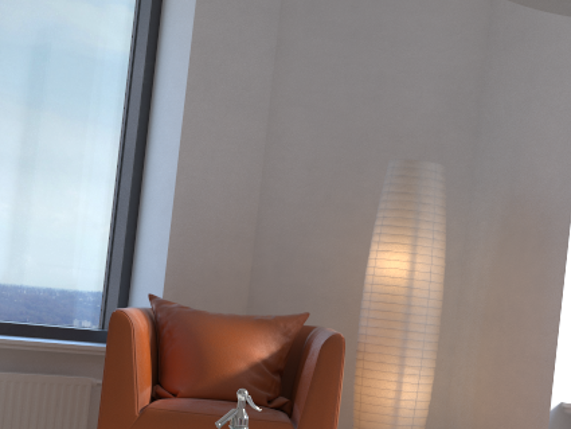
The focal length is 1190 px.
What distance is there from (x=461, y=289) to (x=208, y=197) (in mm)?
1242

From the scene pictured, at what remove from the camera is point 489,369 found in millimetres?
5218

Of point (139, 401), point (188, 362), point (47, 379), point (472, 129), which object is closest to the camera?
point (139, 401)

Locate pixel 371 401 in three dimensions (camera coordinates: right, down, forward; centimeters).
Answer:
(36, 79, 499)

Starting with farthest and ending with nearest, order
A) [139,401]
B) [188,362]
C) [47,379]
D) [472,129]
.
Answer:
[472,129] → [47,379] → [188,362] → [139,401]

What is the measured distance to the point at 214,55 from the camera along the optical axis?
5.56 metres

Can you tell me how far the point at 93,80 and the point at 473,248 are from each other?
1.96 m

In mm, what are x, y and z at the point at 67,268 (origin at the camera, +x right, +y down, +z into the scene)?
(-1026, 256, 5664)

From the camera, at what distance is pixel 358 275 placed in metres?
5.56

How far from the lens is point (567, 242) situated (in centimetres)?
494

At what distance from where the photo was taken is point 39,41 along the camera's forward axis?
5599 mm

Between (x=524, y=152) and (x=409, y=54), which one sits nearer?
(x=524, y=152)

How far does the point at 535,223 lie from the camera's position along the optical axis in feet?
16.8

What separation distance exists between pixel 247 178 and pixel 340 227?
0.50m

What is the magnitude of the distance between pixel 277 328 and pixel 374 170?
1.11m

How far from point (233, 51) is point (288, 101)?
1.15 ft

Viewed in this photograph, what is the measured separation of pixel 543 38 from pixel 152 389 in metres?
2.27

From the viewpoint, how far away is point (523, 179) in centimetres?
521

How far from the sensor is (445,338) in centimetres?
545

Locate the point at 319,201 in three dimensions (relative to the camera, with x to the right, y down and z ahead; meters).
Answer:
(0.16, -0.06, 5.63)

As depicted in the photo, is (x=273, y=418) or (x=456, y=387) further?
(x=456, y=387)

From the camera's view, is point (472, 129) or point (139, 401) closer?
point (139, 401)

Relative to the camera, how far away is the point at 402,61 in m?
5.62
